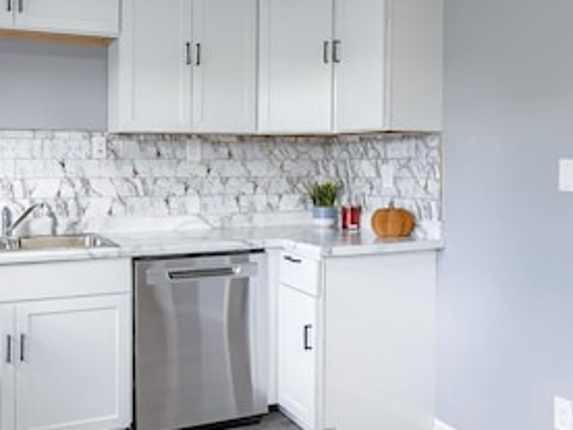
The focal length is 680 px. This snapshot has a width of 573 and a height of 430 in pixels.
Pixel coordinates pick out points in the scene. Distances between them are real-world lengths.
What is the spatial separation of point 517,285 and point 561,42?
3.20ft

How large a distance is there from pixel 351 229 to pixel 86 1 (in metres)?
1.76

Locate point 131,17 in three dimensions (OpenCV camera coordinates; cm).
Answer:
(-74, -95, 318)

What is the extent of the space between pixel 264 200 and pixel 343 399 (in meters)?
1.31

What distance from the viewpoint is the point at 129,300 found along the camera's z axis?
2984mm

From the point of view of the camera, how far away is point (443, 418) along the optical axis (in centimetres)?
324

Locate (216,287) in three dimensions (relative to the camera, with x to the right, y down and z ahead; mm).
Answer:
(-325, 333, 3154)

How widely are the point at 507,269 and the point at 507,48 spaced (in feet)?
3.00

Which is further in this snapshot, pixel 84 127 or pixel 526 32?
pixel 84 127

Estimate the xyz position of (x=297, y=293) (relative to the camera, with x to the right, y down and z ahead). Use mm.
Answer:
(50, 359, 3145)

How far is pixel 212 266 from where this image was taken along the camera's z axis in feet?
10.3

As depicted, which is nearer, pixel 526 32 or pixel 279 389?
pixel 526 32

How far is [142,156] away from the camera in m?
3.58

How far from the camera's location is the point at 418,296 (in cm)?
321

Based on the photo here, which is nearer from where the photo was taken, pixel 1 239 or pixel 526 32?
pixel 526 32

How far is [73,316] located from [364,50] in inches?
69.8

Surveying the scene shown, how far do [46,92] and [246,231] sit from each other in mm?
1242

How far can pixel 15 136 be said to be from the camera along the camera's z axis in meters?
3.29

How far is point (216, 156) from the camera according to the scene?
3.77 meters

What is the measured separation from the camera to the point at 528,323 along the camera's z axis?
2767 mm

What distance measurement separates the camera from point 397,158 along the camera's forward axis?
3552 millimetres
